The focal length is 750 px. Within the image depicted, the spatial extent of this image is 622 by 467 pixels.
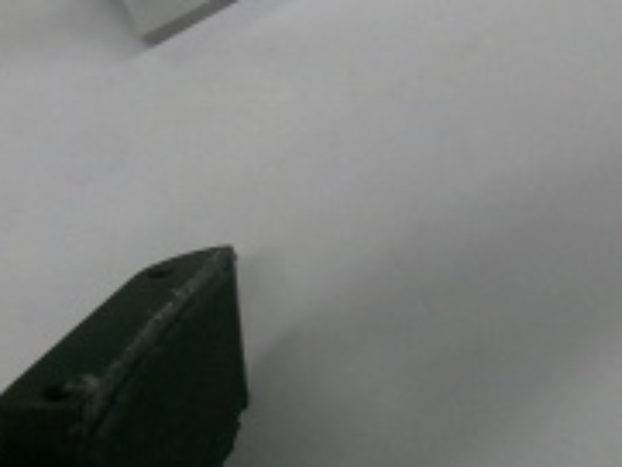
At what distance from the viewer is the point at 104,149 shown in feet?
0.459

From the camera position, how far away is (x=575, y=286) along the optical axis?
11.1 cm

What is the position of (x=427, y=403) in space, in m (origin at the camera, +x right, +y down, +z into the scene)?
(0.017, 0.025, 0.108)

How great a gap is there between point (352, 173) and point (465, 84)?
0.089ft

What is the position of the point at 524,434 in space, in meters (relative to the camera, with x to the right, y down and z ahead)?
(0.030, 0.029, 0.103)

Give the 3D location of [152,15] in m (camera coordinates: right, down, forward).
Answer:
(-0.027, -0.039, 0.144)

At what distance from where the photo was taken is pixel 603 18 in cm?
13.5

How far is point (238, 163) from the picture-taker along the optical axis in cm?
13.3

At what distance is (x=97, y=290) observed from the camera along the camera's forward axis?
12.7 cm

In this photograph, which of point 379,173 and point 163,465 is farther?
point 379,173

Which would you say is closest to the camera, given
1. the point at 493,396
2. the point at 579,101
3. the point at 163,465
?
the point at 163,465

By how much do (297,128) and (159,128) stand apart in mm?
24

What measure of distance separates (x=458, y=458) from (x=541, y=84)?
68mm

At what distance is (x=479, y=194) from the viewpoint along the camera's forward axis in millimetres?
122

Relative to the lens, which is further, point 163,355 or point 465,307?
point 465,307

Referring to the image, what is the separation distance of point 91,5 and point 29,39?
0.013m

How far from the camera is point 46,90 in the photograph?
0.486 ft

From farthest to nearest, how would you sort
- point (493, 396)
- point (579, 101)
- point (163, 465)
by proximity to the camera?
1. point (579, 101)
2. point (493, 396)
3. point (163, 465)

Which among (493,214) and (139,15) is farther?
(139,15)

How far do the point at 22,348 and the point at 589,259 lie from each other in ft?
0.291

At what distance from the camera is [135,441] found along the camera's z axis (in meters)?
0.070

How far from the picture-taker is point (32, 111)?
146 mm
